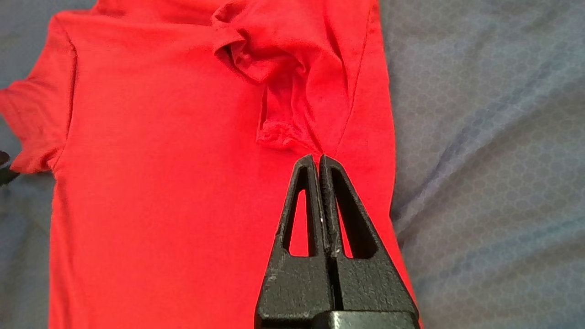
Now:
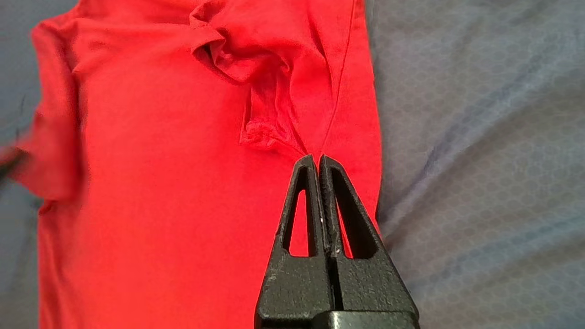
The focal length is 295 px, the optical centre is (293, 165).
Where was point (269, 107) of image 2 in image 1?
[285, 107]
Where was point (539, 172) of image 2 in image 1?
[547, 173]
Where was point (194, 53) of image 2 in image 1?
[215, 53]
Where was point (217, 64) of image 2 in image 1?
[237, 64]
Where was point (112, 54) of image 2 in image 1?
[127, 52]
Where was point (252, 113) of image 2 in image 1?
[269, 112]
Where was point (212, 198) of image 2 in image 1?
[226, 195]
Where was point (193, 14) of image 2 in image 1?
[215, 15]
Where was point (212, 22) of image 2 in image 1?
[232, 23]
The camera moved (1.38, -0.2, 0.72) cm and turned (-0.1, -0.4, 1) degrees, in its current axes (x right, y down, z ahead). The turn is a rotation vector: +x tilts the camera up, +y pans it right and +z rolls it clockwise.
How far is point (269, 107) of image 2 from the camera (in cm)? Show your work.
Match in image 1: (285, 107)
Lens distortion: small
Without the rotation = (285, 107) rotated by (0.1, 0.4, -1) degrees = (286, 107)
Shift in x = 286 - 269 = 17 px
Pixels from centre = 286 - 293 = -7 px
Depth = (focal length × move right - pixels from centre × move ahead) / shift = (295 × 1.38 - (-7) × 0.72) / 17 = (407.1 - (-5.04)) / 17 = 412.14 / 17 = 24.2 cm
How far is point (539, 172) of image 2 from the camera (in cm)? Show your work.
Match in image 1: (547, 173)
Lens distortion: small
Without the rotation = (547, 173) rotated by (0.1, 0.4, -1) degrees = (551, 168)
Shift in x = 551 - 539 = 12 px
Pixels from centre = 551 - 293 = 258 px
Depth = (focal length × move right - pixels from centre × move ahead) / shift = (295 × 1.38 - 258 × 0.72) / 12 = (407.1 - 185.76) / 12 = 221.34 / 12 = 18.4 cm
